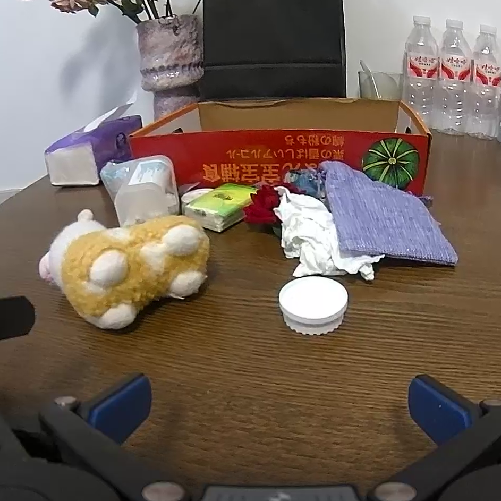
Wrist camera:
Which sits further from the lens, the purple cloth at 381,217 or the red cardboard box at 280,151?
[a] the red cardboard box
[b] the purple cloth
[a] the red cardboard box
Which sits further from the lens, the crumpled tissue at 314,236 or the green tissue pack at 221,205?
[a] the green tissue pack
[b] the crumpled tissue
[a] the green tissue pack
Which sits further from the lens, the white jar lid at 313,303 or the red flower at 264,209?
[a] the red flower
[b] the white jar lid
[a] the red flower
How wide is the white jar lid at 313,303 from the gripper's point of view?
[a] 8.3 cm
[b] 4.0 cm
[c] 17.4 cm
[b] 4.0 cm
